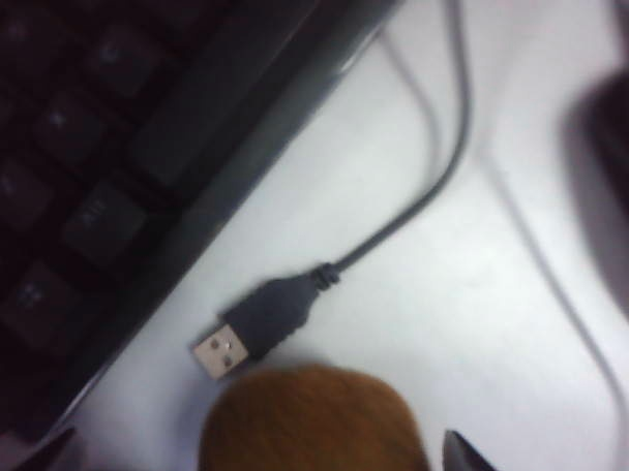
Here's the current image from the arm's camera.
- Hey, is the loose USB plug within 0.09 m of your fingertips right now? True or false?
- True.
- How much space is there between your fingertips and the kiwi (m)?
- 0.014 m.
